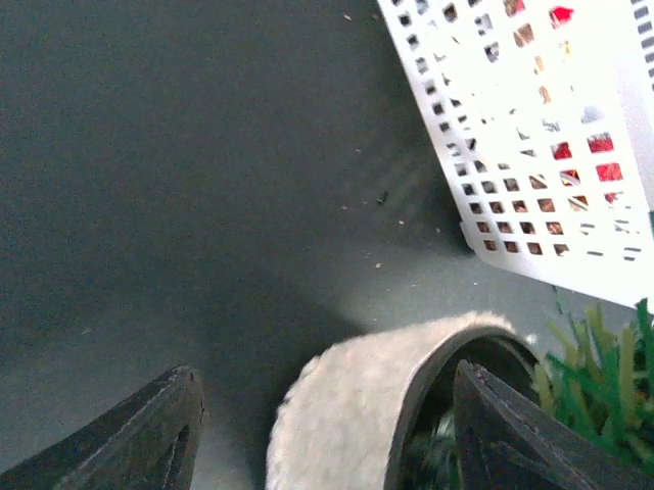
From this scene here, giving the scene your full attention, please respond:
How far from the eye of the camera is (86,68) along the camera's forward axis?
0.13 m

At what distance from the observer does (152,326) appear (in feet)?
0.43

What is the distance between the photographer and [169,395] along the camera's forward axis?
0.08 m

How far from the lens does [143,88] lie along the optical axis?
13.5cm

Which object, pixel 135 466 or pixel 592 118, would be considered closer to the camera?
pixel 135 466

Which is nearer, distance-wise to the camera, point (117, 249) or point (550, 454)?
point (550, 454)

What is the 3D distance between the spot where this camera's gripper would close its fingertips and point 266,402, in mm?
67

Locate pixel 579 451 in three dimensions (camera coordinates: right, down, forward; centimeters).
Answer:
(3.6, 2.9, 5.6)

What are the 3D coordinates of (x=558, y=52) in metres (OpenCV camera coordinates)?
(0.075, -0.063, 0.129)

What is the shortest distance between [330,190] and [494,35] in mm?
86

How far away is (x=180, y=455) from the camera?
84 mm

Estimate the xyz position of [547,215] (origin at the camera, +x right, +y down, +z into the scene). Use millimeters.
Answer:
(90, -13, 164)

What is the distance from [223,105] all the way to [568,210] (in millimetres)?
138

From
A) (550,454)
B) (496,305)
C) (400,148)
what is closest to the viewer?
(550,454)

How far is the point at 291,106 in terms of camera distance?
0.550ft

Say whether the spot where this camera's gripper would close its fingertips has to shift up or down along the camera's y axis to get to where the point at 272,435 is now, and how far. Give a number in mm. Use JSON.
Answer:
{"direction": "down", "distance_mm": 38}

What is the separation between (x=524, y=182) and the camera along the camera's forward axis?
0.547ft

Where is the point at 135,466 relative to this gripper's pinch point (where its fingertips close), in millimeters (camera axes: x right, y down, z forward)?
(-32, 3, -30)

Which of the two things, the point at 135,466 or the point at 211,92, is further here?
the point at 211,92

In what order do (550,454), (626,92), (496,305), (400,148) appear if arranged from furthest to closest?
(496,305) → (400,148) → (626,92) → (550,454)

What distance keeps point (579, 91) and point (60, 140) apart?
164 mm

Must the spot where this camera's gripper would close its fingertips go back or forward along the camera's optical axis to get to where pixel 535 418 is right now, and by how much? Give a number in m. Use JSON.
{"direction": "back", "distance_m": 0.030}

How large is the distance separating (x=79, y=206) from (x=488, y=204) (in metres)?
0.17

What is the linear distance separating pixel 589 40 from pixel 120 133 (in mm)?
147

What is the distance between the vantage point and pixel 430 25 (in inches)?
6.71

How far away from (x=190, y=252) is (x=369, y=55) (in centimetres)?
12.9

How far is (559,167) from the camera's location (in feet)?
0.49
